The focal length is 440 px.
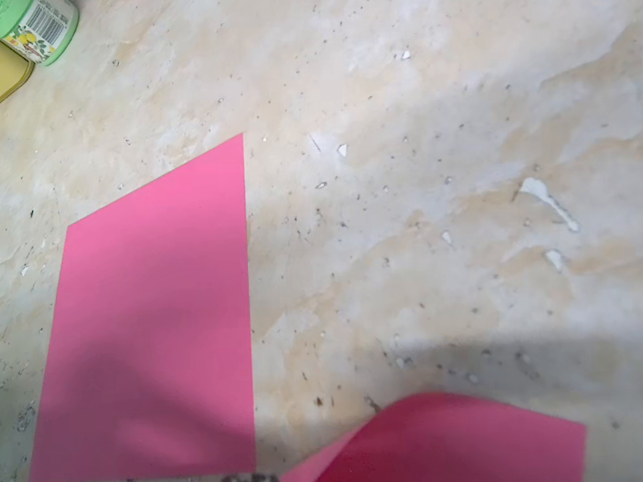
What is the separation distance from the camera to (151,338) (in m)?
0.195

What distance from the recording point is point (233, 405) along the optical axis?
0.164m

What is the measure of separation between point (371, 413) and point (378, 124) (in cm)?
10.1

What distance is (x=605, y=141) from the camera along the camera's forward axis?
5.67 inches

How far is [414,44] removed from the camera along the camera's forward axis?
7.37 inches

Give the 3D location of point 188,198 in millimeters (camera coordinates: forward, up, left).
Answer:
(217, 21, 70)

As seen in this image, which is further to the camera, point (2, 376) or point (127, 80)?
point (127, 80)

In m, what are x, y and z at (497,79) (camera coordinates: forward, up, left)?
(0.166, 0.052, -0.058)

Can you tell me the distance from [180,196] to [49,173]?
0.517ft

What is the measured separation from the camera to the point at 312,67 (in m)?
0.209

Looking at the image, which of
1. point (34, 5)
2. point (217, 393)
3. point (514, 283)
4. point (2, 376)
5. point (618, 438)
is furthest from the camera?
point (34, 5)

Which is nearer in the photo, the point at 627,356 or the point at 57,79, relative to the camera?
the point at 627,356

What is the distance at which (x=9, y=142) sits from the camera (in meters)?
0.363

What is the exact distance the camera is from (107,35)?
1.098 feet

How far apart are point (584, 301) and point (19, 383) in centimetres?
27.6

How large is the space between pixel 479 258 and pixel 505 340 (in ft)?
0.079

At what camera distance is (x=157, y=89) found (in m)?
0.268

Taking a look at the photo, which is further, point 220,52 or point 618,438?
point 220,52

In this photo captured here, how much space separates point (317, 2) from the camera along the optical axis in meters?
0.224

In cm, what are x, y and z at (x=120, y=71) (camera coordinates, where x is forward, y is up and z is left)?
(30.2, 11.8, 14.9)

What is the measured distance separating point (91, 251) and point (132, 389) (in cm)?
9.4

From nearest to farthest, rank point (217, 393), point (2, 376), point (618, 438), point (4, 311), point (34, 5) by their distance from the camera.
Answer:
1. point (618, 438)
2. point (217, 393)
3. point (2, 376)
4. point (4, 311)
5. point (34, 5)

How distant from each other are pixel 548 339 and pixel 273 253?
0.097m
